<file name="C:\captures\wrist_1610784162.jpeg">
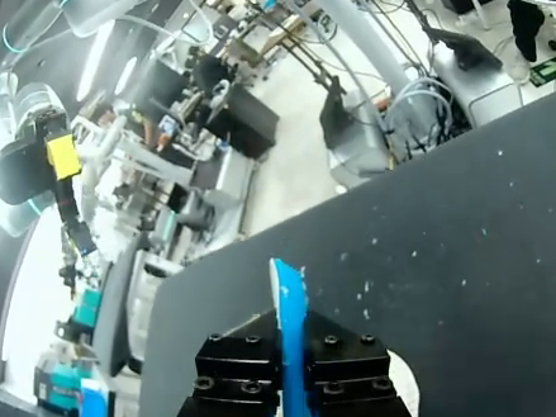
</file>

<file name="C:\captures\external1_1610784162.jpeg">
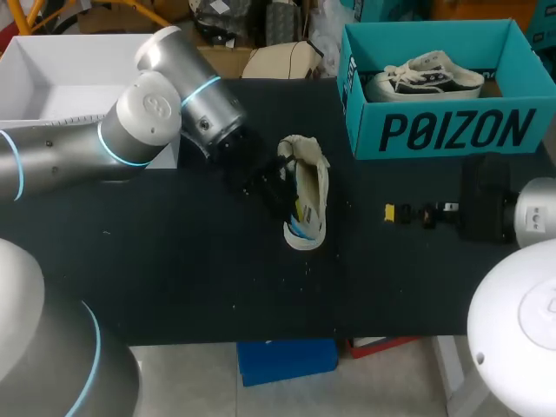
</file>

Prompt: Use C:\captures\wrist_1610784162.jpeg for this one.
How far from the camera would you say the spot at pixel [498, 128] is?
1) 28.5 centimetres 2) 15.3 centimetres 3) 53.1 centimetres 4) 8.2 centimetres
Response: 2) 15.3 centimetres

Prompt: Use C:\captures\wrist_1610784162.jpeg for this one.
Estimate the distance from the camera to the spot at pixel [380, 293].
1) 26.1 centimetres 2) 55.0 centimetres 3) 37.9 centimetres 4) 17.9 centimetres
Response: 4) 17.9 centimetres

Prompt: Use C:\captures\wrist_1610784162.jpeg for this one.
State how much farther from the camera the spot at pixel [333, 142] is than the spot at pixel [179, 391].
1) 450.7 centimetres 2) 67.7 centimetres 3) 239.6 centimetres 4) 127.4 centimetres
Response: 2) 67.7 centimetres

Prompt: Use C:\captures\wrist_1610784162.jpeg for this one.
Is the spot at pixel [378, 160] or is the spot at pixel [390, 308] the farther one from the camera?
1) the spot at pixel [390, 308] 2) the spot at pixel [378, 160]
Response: 2) the spot at pixel [378, 160]

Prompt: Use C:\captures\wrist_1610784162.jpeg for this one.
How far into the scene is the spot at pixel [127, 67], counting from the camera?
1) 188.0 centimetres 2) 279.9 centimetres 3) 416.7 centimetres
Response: 3) 416.7 centimetres

